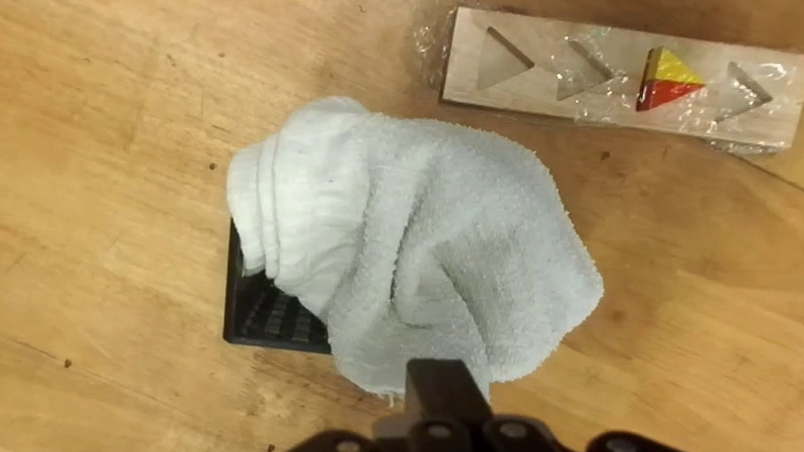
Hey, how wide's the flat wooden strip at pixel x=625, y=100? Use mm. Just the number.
53
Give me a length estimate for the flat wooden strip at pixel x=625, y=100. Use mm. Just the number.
214
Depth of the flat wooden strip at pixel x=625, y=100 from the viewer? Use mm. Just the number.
392
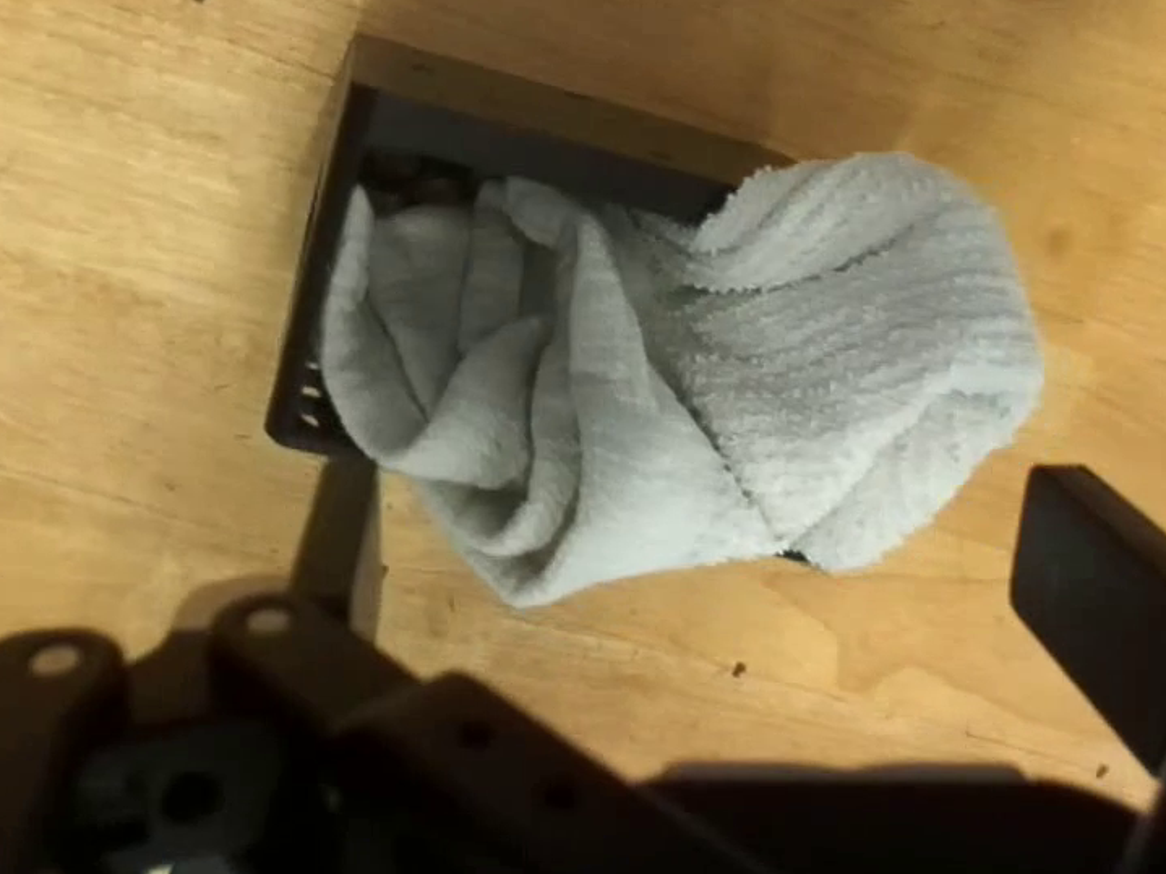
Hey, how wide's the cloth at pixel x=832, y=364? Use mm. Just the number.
72
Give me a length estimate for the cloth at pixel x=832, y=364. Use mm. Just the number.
142
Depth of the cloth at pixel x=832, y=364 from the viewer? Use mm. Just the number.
236
